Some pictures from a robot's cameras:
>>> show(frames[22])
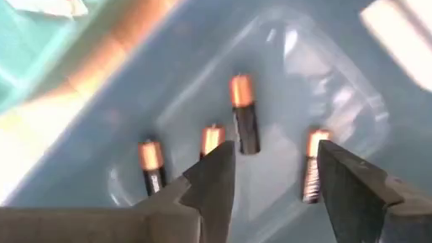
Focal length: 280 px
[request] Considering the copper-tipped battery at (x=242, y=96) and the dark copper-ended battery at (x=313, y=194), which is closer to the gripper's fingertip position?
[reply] the copper-tipped battery
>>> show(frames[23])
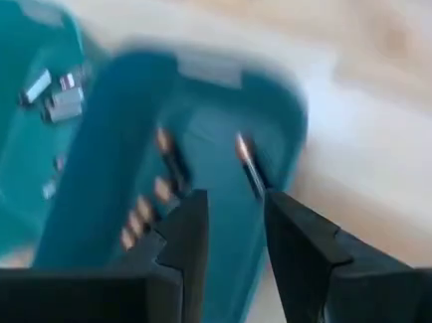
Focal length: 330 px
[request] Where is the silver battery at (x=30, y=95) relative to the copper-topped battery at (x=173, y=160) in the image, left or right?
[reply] left
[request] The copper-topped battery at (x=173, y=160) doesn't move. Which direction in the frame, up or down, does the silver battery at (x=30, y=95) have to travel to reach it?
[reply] down
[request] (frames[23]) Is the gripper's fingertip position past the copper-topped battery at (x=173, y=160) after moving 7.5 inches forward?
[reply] yes
